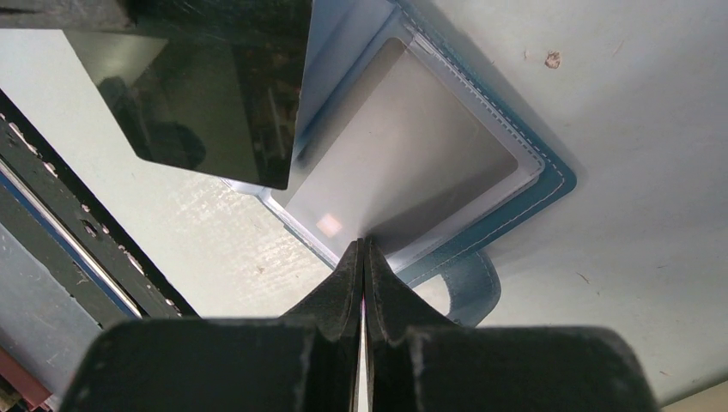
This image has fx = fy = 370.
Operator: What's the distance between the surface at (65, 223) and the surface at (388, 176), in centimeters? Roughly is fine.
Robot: 25 centimeters
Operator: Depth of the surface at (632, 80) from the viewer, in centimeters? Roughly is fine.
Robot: 10 centimeters
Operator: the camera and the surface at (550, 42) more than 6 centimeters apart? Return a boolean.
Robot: true
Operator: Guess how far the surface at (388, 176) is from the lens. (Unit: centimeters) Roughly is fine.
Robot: 13 centimeters
